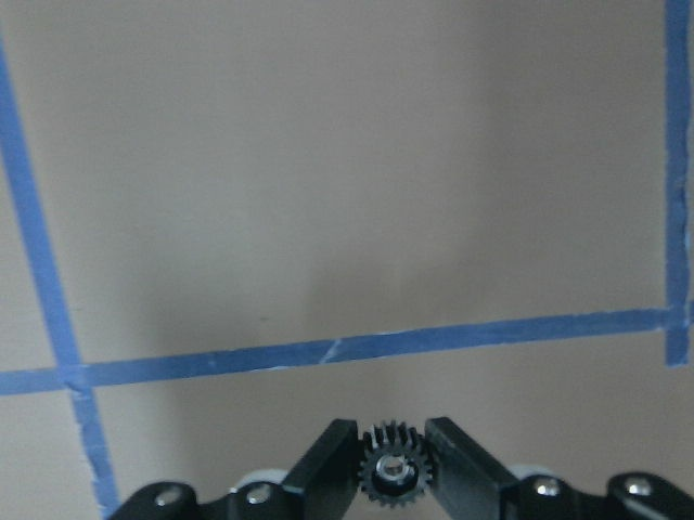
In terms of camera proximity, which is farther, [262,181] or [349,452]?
[262,181]

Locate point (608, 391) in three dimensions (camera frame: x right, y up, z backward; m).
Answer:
(0.107, -0.054, -0.207)

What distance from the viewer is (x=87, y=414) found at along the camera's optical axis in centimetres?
20.5

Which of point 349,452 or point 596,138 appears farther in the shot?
point 596,138

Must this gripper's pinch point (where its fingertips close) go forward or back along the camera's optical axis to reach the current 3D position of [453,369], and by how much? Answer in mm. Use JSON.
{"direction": "forward", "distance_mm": 44}

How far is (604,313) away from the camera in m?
0.20

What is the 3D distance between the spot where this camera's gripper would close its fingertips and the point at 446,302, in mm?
62

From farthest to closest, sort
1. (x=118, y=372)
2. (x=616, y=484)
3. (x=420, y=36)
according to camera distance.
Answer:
(x=118, y=372)
(x=420, y=36)
(x=616, y=484)

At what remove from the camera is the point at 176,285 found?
0.20 metres

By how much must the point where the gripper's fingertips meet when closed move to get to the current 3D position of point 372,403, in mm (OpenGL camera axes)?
(-3, -1, -46)

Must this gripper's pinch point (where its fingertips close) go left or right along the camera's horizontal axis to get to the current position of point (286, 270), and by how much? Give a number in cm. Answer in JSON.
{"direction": "left", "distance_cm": 3.7}

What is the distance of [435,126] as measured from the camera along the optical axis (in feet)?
0.61

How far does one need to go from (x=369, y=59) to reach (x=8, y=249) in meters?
0.15

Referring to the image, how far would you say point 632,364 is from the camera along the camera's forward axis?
20.5 cm

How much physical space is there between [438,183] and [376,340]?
0.217ft

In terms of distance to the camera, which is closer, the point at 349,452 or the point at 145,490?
the point at 145,490

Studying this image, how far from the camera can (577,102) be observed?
18.5cm

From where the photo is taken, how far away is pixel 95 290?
0.640ft

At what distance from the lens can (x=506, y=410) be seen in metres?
0.21

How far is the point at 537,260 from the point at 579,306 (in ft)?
0.09

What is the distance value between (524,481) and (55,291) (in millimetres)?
178

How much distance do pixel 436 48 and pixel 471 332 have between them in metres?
0.11

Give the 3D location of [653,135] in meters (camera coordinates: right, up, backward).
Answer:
(0.113, 0.047, -0.187)

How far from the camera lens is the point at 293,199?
0.19m

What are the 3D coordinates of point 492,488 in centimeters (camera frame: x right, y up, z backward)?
(3.1, -4.8, -10.7)

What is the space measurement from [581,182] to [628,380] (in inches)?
3.35

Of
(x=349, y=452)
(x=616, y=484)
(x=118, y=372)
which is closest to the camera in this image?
(x=616, y=484)
